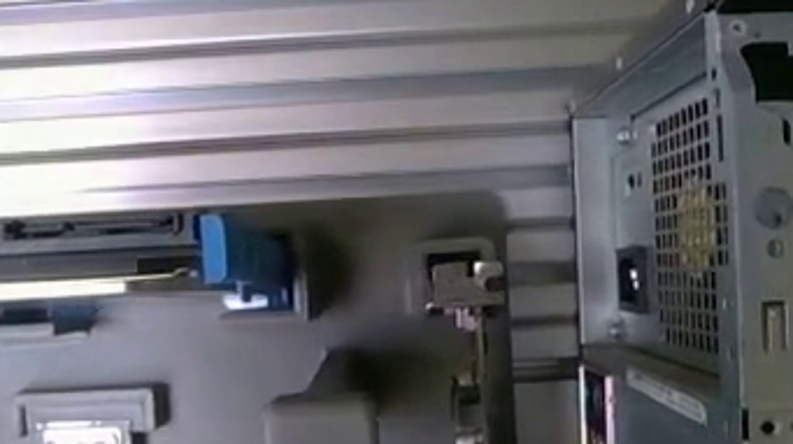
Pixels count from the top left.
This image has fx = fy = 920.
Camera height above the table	0.375 m
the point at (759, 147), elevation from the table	0.169 m
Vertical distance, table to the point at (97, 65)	0.000 m
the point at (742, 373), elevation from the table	0.169 m
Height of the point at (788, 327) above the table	0.169 m
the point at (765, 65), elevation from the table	0.166 m
